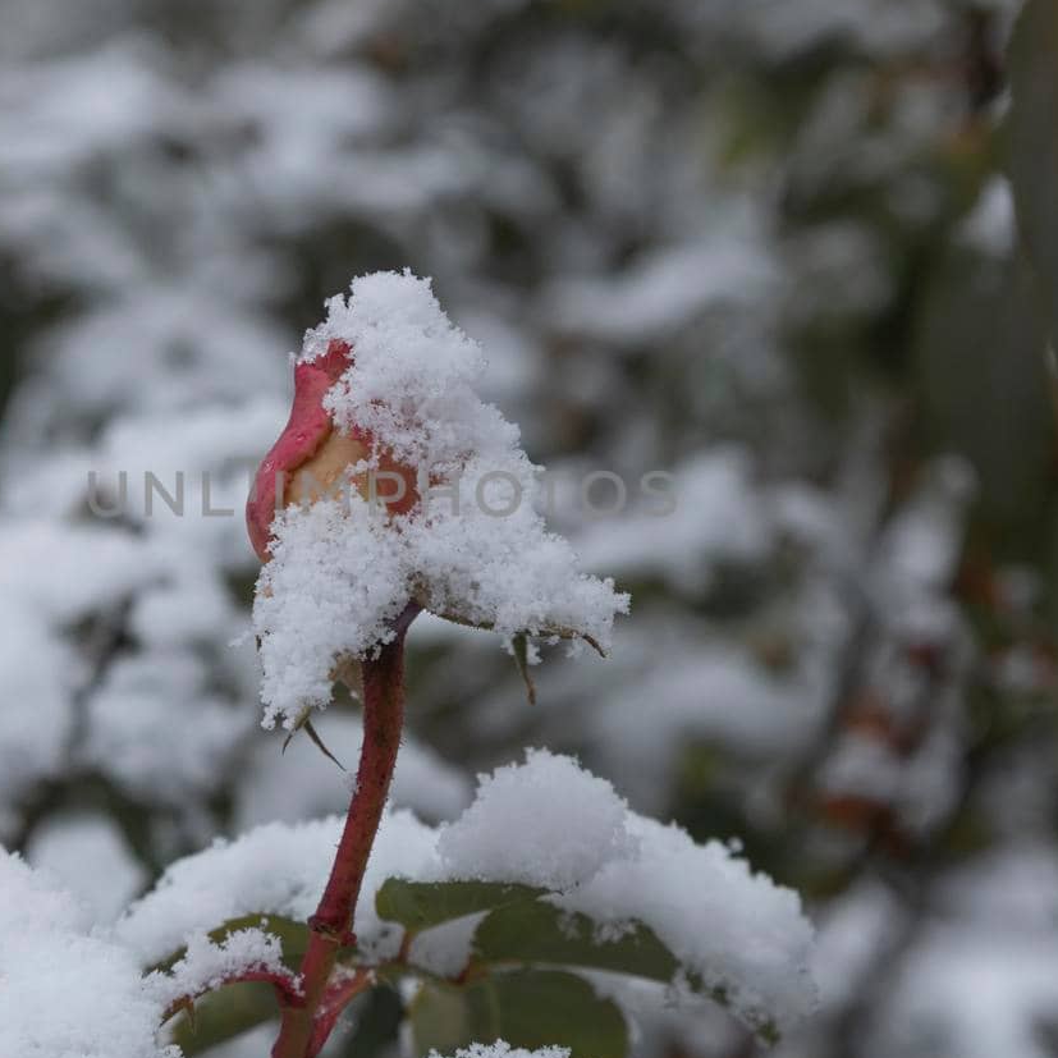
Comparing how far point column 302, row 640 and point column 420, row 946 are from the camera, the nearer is point column 302, row 640.
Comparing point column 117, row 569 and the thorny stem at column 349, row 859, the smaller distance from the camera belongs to the thorny stem at column 349, row 859.
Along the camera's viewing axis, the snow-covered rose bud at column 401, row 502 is 24 cm out.
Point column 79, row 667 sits 36 cm from the camera.
